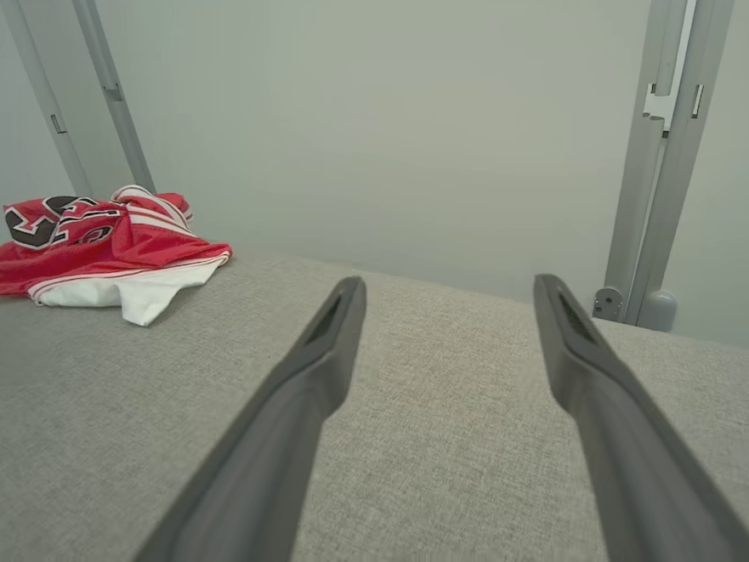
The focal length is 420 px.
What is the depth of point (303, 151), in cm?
71.0
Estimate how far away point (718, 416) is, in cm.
22.2
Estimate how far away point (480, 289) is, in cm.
67.4
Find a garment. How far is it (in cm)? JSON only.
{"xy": [102, 257], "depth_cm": 39.5}
